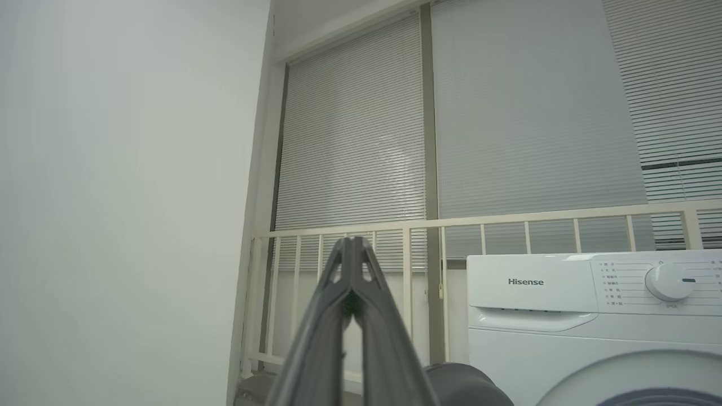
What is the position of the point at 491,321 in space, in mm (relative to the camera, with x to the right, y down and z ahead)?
(249, 200, 528)

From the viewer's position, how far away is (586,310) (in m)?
0.471

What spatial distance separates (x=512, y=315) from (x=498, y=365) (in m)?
0.096

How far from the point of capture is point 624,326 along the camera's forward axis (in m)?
0.444

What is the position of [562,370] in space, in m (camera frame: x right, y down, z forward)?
(0.345, 0.262, 0.460)

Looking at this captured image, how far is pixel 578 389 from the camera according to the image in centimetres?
44.2

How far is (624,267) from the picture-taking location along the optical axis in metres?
0.470

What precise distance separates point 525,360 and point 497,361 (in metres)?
0.049

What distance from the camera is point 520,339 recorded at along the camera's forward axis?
49.9 centimetres

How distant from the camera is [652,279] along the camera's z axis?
44.0cm

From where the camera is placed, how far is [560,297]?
1.619 ft

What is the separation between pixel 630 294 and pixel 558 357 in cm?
16.5

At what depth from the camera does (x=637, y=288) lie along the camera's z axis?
0.453 meters

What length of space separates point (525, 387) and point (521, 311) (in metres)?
0.129

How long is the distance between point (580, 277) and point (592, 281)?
0.064ft

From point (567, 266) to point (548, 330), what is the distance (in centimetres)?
12.3

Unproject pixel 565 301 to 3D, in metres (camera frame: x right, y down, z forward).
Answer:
(0.368, 0.151, 0.488)

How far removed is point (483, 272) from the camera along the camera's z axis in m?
0.560
